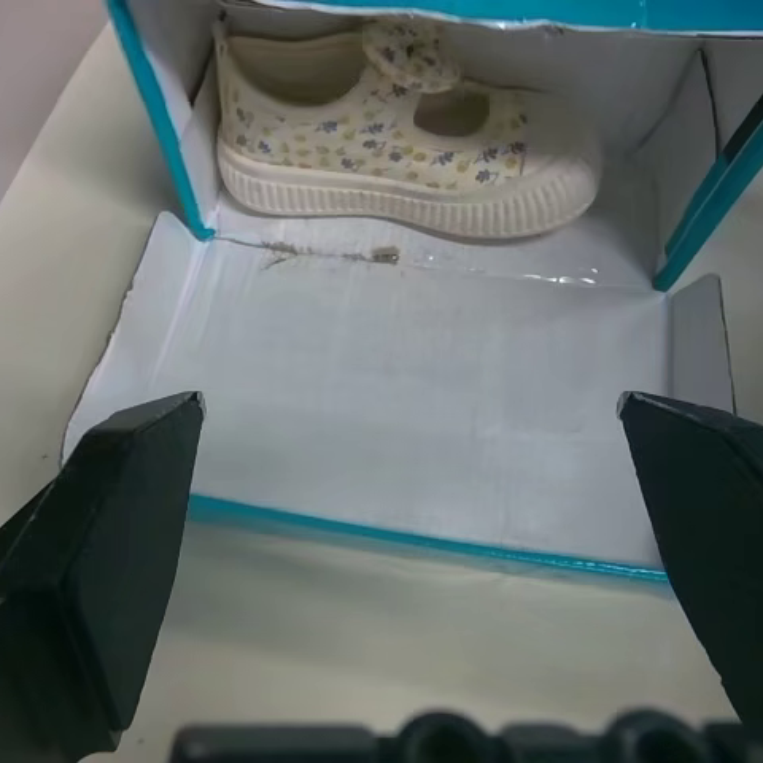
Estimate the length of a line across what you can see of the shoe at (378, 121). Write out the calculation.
Real size ≈ 15.3 cm
Edge pixels: (221, 103), (600, 147)
Size in pixels = √((600 − 221)² + (147 − 103)²) = 382 px
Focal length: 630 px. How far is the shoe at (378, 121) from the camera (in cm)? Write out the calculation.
Depth = focal length × real size ÷ size in pixels = 630 × 15.3 ÷ 382 = 25.2 cm
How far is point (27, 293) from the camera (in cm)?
27.6
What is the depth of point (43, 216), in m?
0.29
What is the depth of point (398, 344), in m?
0.26
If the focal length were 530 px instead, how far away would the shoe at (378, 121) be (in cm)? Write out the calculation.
Depth = focal length × real size ÷ size in pixels = 530 × 15.3 ÷ 382 = 21.2 cm
